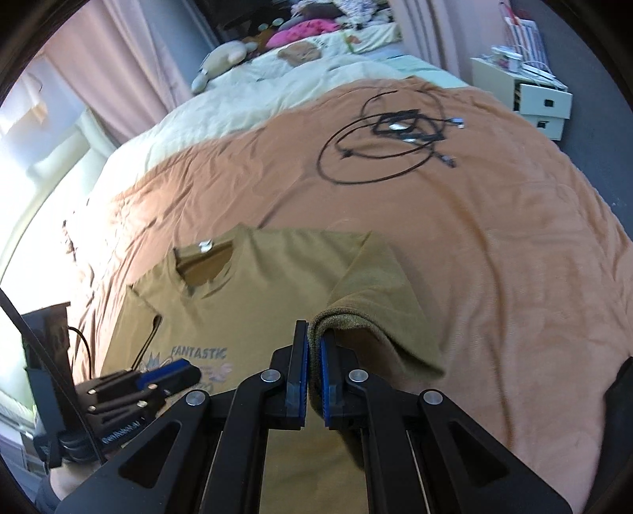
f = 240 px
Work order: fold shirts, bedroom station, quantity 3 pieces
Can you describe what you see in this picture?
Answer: A black gripper is pinching the folded fabric of an olive-coloured shirt that lies on a bed with a brownish-pink cover, with a coiled black cable further back and a small white cabinet beside the bed.
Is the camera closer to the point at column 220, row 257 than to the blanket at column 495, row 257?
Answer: no
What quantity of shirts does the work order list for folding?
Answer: 3 pieces
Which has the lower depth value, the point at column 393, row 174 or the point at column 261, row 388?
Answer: the point at column 261, row 388
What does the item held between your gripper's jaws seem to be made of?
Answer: It seems to be made of soft fabric, probably a cotton knit.
